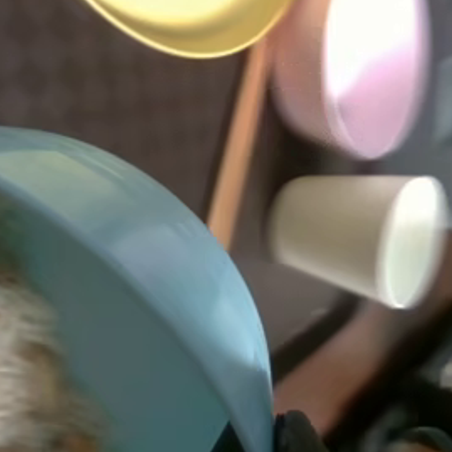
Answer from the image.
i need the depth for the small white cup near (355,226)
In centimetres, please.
29.2 cm

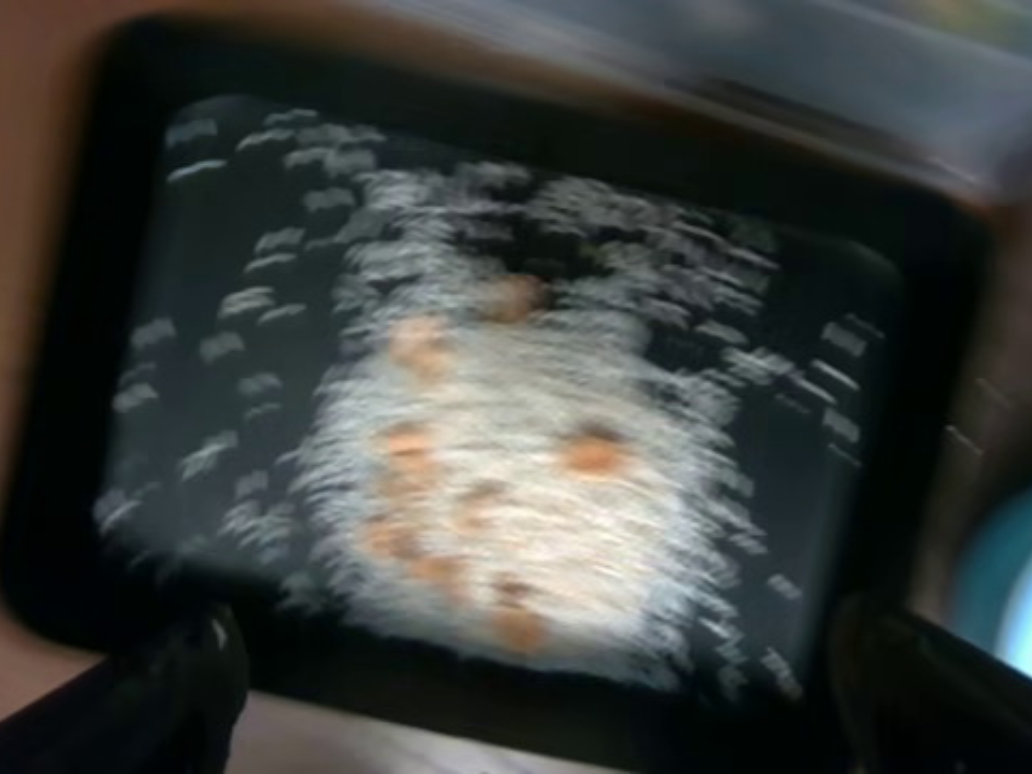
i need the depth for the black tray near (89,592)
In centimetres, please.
22.9 cm

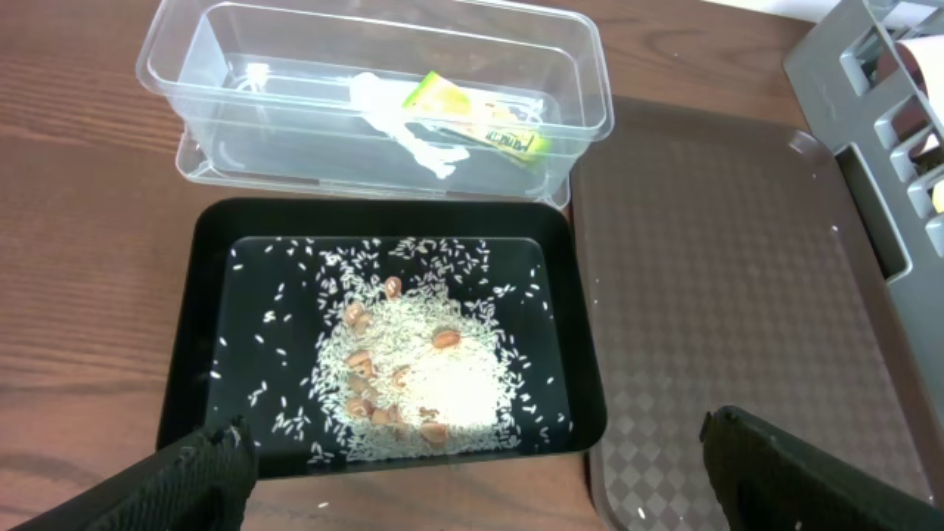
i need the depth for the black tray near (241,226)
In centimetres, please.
35.7 cm

